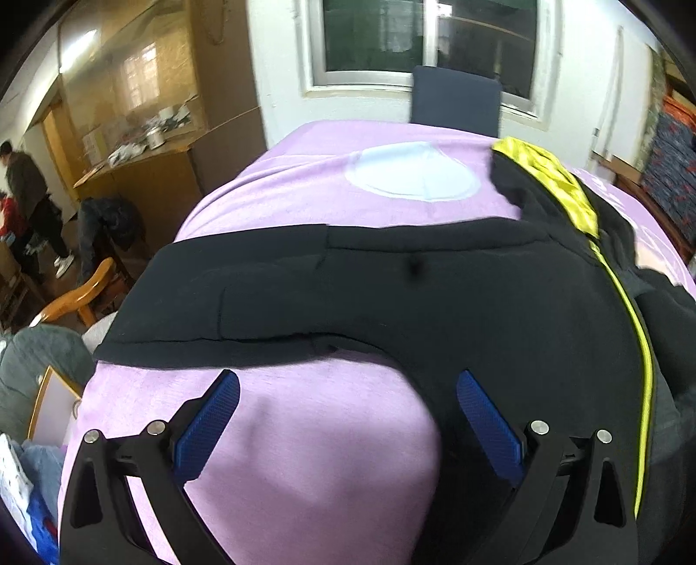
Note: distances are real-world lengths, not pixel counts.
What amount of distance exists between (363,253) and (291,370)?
89 mm

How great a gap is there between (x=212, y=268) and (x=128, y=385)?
0.109 meters

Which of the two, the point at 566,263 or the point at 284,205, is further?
the point at 284,205

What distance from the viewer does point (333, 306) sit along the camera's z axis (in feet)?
0.491

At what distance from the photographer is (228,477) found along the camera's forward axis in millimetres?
105

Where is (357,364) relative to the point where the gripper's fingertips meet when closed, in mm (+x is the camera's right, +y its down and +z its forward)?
(5, 3, 16)

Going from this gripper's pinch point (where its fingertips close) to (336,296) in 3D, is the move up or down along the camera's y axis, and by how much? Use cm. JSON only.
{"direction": "up", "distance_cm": 3.5}

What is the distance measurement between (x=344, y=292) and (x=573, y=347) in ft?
0.513

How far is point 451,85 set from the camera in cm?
76.3

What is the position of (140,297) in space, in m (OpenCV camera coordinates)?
(-0.169, 0.002, 0.170)

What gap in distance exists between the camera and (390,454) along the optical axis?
11.4cm

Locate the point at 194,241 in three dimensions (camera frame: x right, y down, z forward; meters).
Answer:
(-0.135, -0.048, 0.203)

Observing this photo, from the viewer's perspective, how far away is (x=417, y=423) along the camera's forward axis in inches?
4.85

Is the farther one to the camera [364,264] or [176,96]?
[176,96]

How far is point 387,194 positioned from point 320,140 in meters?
0.203

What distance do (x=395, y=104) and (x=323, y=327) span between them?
46.67 inches

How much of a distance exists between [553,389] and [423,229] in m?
0.147

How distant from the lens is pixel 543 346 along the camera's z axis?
0.428 ft

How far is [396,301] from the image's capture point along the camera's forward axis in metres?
0.152

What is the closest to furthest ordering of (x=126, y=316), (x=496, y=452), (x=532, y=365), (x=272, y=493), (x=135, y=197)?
(x=496, y=452)
(x=272, y=493)
(x=532, y=365)
(x=126, y=316)
(x=135, y=197)

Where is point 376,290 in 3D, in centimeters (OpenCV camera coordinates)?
(1.6, -0.3, 15.6)

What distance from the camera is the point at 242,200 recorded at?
24.7 centimetres

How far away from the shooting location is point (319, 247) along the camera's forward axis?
0.186 metres

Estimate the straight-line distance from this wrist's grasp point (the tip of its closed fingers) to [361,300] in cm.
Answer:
4.0

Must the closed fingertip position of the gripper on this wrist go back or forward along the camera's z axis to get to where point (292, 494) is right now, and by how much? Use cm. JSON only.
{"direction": "back", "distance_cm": 2.8}

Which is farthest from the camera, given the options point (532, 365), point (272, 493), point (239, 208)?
point (239, 208)
